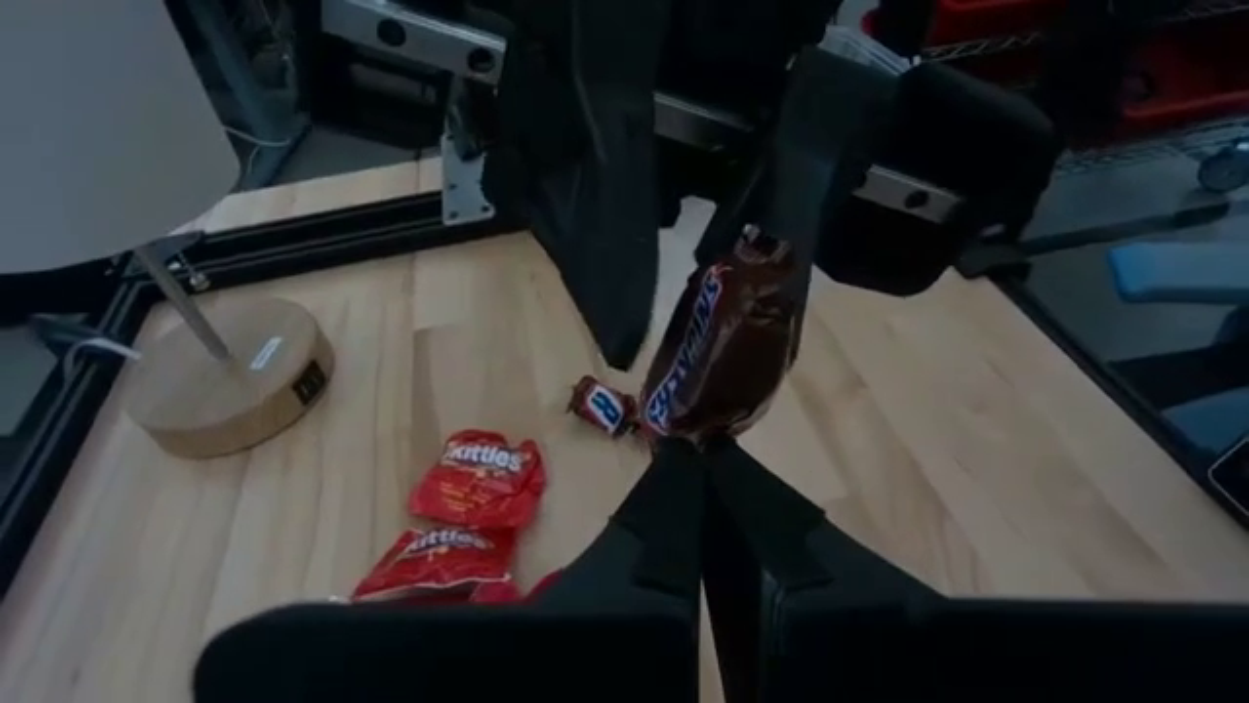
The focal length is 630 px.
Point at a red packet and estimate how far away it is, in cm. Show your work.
Pixel: (479, 489)
Edges: (429, 468), (540, 492)
Size in pixels = √((540 - 429)² + (492 - 468)²) = 114 px
Real size ≈ 7.4 cm
Depth = focal length · real size / size in pixels = 630 · 7.4 / 114 = 40.9 cm
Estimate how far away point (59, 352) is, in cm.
51.6
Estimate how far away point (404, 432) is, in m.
0.454
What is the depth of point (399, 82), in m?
0.159
